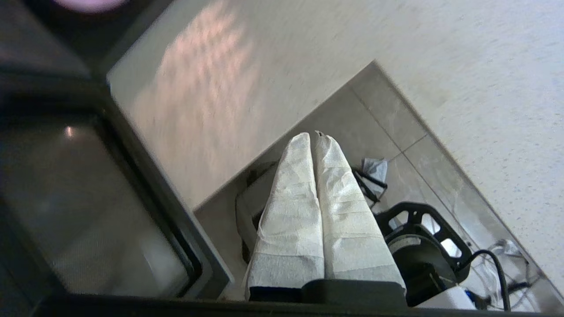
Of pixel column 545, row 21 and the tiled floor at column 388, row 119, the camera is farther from the tiled floor at column 388, row 119.
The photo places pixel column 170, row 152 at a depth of 0.46 m.
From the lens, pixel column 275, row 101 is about 0.42 m away.
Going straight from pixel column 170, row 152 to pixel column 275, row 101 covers 0.19 m.
